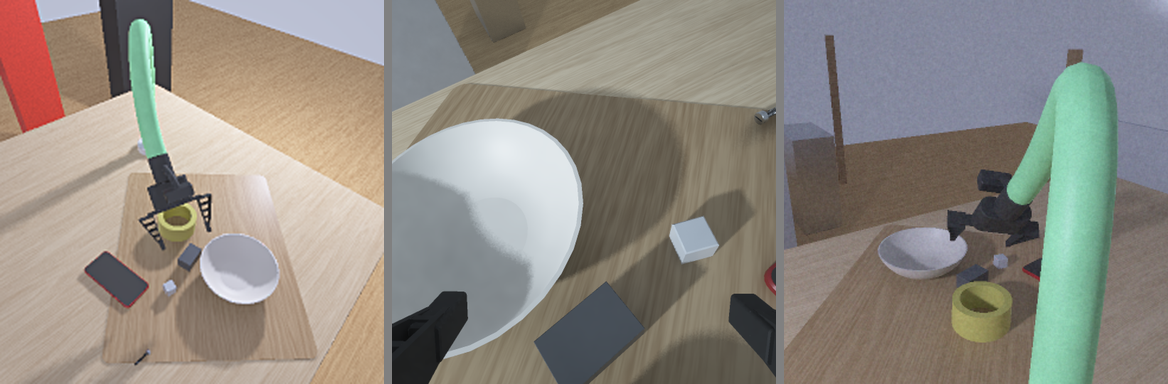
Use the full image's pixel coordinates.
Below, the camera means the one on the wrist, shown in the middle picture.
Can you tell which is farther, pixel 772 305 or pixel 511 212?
pixel 511 212

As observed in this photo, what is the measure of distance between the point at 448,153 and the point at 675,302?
0.739 ft

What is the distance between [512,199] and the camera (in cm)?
25.7

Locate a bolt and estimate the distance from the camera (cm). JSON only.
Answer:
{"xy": [765, 116], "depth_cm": 25.4}

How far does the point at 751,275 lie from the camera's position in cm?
19.9

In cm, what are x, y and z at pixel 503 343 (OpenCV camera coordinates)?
(-5.6, 10.5, 20.0)

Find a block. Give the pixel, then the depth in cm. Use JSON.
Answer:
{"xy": [589, 337], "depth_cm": 16.8}

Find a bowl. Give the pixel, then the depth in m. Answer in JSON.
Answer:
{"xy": [460, 229], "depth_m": 0.249}

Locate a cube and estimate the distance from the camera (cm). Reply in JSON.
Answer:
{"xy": [693, 240], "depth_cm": 19.5}

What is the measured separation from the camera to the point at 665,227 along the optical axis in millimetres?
226

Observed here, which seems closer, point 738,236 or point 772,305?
point 772,305

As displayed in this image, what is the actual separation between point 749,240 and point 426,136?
1.105 feet

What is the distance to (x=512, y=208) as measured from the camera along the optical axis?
0.830 ft

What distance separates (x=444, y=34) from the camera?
4.229 ft

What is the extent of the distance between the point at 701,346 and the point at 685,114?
201mm

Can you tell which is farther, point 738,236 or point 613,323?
point 738,236

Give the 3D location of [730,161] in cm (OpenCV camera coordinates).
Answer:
(12.3, -2.6, 24.8)

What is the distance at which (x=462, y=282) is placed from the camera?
0.224m

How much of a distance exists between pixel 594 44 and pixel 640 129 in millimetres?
164

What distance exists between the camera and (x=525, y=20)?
222.7cm

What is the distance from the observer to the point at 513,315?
17.5 cm
